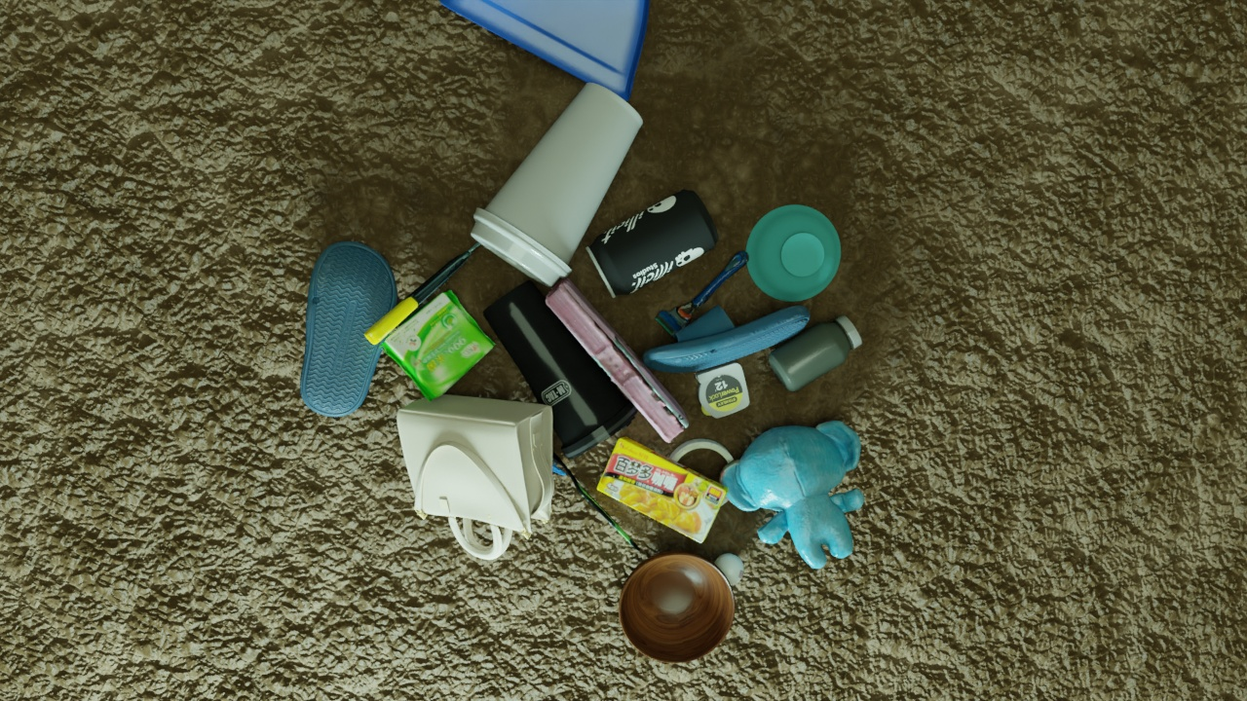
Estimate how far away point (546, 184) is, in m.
0.981
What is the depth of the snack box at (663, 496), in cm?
112.9
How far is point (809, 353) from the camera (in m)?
1.091
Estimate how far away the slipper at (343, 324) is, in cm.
108.6
